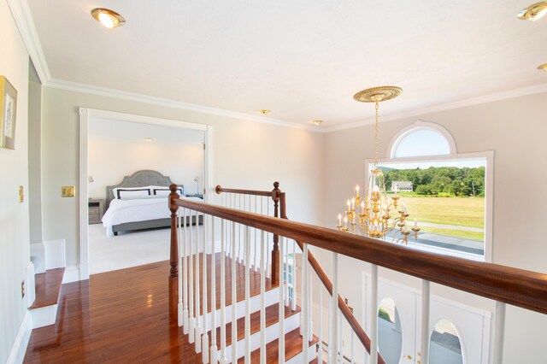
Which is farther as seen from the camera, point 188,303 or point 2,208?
point 188,303

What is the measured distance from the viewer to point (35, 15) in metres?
1.68

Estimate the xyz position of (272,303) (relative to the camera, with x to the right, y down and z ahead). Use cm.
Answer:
(-1, 125, 256)

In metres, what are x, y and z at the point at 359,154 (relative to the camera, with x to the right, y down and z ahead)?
(1.64, -0.53, 4.76)

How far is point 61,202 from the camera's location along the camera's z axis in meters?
2.86

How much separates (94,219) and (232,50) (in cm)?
681

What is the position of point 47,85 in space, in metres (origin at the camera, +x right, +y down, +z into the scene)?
(-2.48, -1.07, 2.74)

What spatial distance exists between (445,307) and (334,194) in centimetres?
255

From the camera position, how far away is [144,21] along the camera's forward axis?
5.74ft

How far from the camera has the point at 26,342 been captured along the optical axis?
184 centimetres

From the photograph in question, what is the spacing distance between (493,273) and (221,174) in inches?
149

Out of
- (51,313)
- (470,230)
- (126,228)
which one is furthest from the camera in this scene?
(126,228)

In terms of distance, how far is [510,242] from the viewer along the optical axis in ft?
10.2

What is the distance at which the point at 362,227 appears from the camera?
2.96m

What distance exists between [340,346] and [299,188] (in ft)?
12.9

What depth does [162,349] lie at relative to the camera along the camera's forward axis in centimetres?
183

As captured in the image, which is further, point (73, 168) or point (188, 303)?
point (73, 168)

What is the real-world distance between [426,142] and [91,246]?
19.5 feet

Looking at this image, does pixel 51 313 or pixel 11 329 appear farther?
pixel 51 313

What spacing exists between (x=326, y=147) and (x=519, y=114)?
9.81 feet

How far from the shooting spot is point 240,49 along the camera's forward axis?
2.11 m

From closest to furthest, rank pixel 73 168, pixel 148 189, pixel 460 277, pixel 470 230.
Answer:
pixel 460 277 < pixel 73 168 < pixel 470 230 < pixel 148 189

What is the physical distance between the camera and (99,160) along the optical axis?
7.28m
